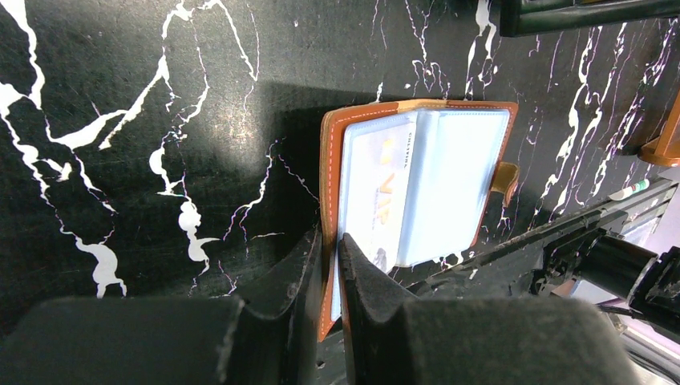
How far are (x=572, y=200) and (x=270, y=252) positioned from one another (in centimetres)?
33.3

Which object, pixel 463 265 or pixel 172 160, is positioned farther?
pixel 463 265

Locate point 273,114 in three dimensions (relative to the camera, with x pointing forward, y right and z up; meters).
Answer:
(0.142, -0.025, 0.033)

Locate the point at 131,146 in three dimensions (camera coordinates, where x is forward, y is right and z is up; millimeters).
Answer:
(118, -69, 17)

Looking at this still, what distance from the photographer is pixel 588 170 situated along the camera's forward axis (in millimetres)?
347

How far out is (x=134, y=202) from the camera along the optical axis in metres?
0.126

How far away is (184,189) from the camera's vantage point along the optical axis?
134 millimetres

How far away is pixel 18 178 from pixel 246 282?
0.095 m

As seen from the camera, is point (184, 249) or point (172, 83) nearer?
point (172, 83)

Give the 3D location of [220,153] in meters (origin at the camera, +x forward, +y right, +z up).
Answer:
(0.136, -0.044, 0.017)

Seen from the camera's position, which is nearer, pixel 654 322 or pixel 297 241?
pixel 297 241

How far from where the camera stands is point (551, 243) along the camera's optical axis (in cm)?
36.3

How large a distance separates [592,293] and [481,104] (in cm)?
41.9

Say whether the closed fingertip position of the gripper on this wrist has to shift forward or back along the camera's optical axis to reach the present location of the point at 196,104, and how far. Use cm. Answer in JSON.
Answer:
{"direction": "back", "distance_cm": 2.5}

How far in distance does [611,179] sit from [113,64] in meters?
0.484

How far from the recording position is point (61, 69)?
101 millimetres

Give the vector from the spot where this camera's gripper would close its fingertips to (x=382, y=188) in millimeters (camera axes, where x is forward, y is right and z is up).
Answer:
(15, 25, 21)

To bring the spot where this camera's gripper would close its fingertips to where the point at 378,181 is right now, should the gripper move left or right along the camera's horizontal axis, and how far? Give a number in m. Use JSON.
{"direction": "right", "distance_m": 0.023}

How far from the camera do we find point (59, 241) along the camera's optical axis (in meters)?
0.117

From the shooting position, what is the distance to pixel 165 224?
0.135m

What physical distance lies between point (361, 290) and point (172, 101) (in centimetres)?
9.2

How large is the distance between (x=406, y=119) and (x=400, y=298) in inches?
4.14

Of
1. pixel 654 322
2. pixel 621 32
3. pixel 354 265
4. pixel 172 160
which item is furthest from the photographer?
pixel 654 322

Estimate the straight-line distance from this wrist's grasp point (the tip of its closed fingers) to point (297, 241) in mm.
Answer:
30

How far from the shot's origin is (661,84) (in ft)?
1.215

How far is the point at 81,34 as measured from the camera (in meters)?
0.100

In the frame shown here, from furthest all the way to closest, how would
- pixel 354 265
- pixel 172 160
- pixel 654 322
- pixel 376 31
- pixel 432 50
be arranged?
pixel 654 322, pixel 432 50, pixel 376 31, pixel 172 160, pixel 354 265
